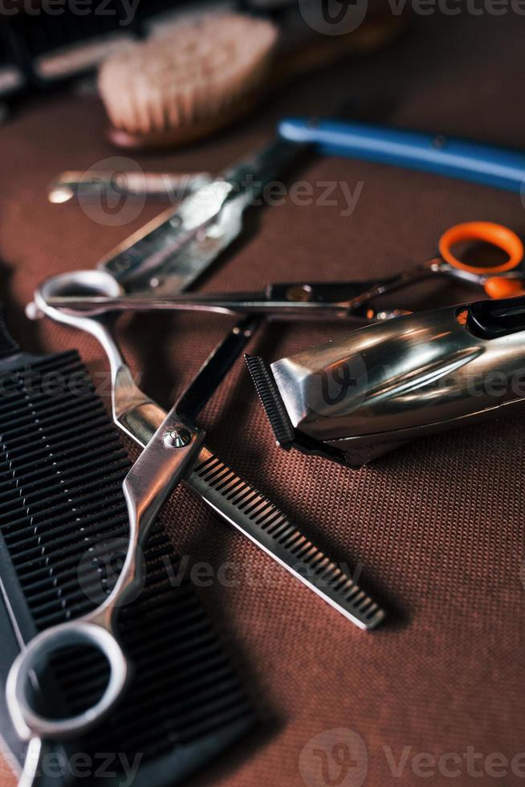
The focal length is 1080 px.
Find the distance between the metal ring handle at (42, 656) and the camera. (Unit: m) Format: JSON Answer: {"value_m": 0.241}
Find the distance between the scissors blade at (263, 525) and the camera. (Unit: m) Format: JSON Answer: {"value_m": 0.280}
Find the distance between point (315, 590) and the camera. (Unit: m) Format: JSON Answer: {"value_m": 0.271}
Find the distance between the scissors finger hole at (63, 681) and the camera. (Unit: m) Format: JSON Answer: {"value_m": 0.251}
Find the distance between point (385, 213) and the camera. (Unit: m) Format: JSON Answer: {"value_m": 0.389}
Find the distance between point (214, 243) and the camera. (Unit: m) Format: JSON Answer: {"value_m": 0.373}
